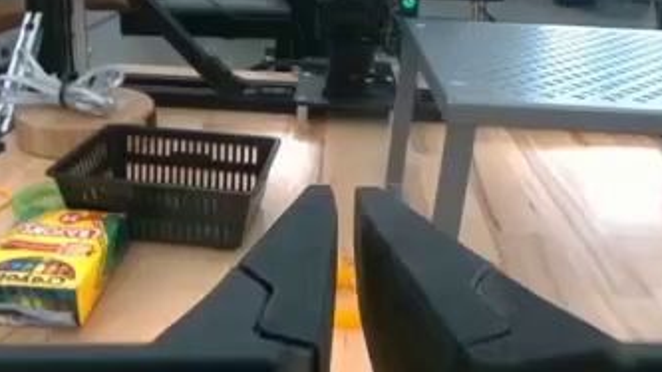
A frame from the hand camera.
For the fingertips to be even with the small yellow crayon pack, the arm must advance 22 centimeters.
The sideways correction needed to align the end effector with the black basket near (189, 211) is 8 centimeters to the left.
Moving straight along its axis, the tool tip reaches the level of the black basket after 31 centimeters.
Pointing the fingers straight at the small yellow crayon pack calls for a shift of 16 centimeters to the left and 18 centimeters down.
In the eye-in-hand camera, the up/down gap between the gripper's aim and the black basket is 18 centimeters down.
